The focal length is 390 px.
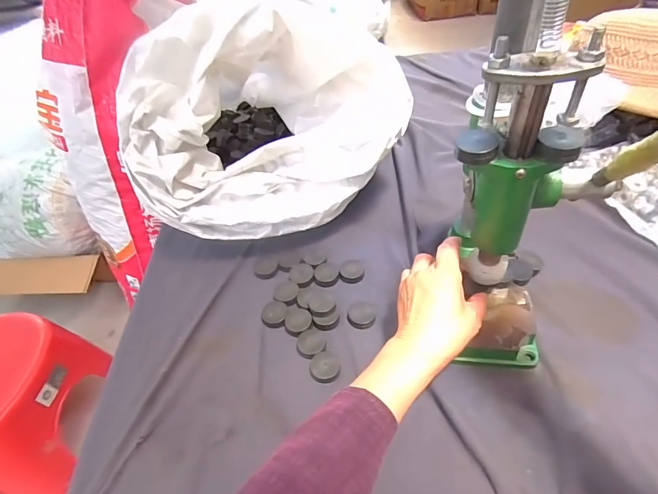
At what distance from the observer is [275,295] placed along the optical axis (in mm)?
509

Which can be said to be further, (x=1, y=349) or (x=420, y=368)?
(x=1, y=349)

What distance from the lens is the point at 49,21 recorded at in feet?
2.239

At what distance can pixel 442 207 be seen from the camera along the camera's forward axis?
1.962ft

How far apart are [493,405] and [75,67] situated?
2.764 ft

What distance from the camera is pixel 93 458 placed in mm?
398

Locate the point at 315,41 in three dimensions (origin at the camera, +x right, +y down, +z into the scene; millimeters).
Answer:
(-16, -247, 467)

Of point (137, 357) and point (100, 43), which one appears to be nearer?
point (137, 357)

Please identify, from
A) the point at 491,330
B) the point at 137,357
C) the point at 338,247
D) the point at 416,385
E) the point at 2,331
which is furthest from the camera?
the point at 2,331

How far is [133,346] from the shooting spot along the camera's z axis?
0.475 metres

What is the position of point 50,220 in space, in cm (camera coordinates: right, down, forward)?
(-78.6, -7.5, 109.0)

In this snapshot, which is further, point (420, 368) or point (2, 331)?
point (2, 331)

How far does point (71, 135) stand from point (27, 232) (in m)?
0.478

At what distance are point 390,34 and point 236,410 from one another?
2.544 metres

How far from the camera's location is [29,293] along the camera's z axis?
115.2 centimetres

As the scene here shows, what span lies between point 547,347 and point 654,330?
0.127 m

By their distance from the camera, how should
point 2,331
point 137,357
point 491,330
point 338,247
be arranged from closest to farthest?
point 491,330
point 137,357
point 338,247
point 2,331

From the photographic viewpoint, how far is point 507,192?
1.064ft

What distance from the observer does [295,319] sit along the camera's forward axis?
47.3cm

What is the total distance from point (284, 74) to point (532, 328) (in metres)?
0.479

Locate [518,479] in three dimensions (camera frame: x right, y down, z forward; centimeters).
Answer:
(17.0, 20.8, 34.6)

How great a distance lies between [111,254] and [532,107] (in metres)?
0.980

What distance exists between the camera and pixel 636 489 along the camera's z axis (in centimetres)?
33.6
